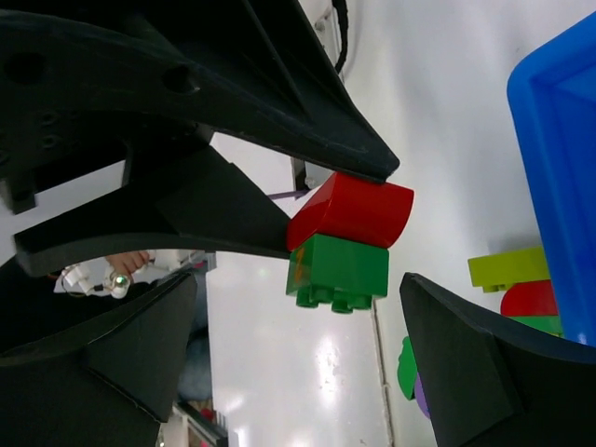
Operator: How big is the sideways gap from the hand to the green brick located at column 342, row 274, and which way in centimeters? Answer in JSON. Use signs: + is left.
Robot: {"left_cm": -1.6}
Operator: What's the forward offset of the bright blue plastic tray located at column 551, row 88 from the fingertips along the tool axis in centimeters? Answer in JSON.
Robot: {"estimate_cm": 7.4}
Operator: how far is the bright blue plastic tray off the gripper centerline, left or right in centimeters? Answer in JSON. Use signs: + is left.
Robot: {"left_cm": -11.7}
